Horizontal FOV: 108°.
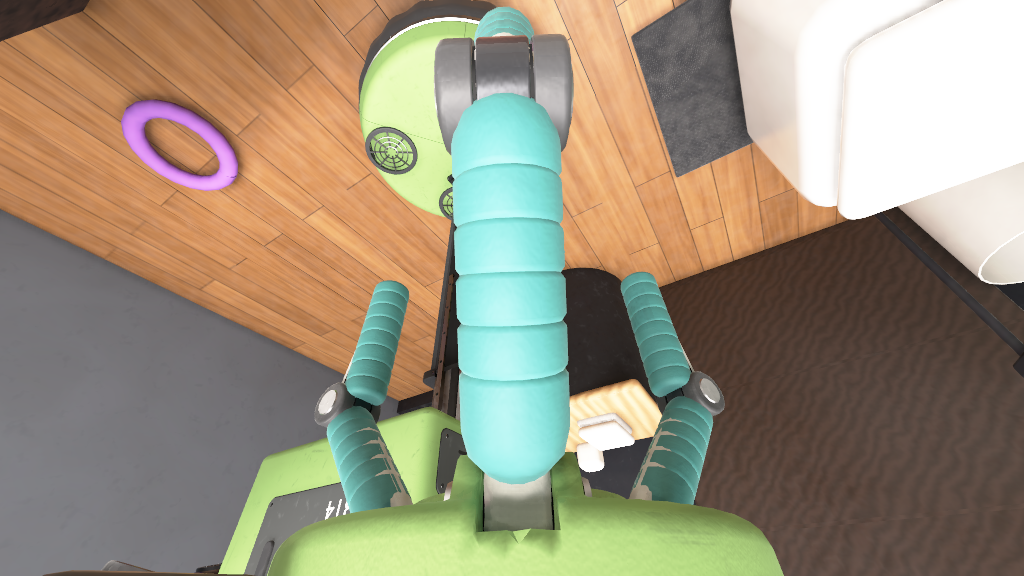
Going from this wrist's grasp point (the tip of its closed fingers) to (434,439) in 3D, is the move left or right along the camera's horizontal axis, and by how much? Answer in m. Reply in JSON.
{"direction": "left", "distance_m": 0.070}

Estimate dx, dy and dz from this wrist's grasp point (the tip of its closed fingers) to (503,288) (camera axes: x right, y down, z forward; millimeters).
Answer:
(-1, 21, -91)

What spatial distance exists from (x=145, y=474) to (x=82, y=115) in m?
1.335

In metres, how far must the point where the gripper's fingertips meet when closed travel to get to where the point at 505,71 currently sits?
0.089

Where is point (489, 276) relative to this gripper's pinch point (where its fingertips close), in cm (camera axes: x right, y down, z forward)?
(-0.3, 1.9, -9.0)

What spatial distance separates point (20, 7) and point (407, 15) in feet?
2.500

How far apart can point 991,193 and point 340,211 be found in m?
2.088

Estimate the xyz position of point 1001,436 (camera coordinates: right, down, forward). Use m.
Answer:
(1.316, 0.399, 0.998)

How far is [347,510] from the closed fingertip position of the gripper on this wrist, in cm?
32.8

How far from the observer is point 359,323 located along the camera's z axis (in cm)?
201.4

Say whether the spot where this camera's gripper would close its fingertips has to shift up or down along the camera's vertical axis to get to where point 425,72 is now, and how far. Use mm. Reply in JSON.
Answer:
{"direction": "up", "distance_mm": 480}

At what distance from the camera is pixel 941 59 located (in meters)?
0.595

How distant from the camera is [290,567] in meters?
0.045

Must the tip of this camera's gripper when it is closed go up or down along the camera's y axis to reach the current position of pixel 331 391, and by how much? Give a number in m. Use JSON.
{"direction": "down", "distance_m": 0.054}

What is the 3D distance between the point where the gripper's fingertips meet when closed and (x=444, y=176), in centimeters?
100.3

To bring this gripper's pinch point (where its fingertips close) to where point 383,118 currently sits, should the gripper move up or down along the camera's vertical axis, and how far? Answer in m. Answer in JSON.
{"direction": "up", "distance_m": 0.409}

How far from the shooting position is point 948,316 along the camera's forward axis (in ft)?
3.905

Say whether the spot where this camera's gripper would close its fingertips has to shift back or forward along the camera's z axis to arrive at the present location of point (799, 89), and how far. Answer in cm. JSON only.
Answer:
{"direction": "forward", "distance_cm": 62.7}

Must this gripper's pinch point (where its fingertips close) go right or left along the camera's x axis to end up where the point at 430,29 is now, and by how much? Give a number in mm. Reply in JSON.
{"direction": "left", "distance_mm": 183}

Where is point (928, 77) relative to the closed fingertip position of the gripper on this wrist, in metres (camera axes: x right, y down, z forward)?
(0.690, -0.328, 0.484)
